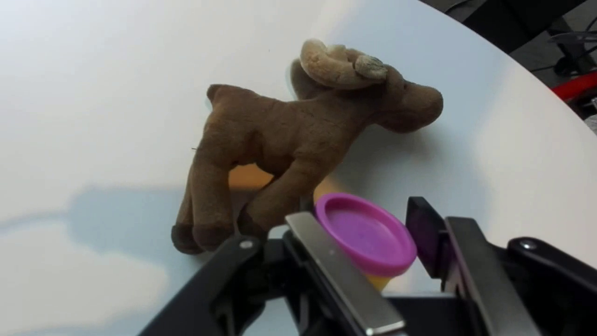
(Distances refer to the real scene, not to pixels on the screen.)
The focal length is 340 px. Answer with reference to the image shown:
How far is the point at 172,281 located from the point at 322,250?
19.2 cm

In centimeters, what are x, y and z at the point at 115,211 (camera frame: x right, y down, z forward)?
(-13.8, 3.1, 25.8)

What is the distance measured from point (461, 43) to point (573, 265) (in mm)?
275

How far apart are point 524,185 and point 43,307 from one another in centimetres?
40.3

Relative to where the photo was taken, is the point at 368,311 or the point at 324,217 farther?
the point at 324,217

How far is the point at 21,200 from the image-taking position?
24.9 cm

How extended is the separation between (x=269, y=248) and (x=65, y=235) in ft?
0.679

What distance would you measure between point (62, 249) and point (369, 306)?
0.838 ft

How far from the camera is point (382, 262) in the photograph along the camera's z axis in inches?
5.60

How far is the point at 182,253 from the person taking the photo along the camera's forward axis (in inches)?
9.71

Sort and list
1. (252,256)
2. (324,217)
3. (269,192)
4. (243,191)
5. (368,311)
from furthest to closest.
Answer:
1. (243,191)
2. (269,192)
3. (324,217)
4. (252,256)
5. (368,311)

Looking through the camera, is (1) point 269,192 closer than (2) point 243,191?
Yes

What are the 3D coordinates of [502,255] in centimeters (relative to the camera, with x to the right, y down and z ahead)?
(7.2, 3.1, 12.1)

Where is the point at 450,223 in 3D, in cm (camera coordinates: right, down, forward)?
(6.1, 2.2, 13.7)

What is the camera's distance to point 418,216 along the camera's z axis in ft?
0.519

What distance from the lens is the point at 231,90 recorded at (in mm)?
243

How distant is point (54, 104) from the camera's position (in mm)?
262

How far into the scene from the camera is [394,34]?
31.9cm

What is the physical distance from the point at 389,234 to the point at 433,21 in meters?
0.250

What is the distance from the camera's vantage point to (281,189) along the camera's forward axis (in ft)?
0.756

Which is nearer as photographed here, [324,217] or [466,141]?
[324,217]

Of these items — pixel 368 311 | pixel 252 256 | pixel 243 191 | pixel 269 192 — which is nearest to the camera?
pixel 368 311

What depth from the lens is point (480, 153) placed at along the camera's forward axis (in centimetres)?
31.3
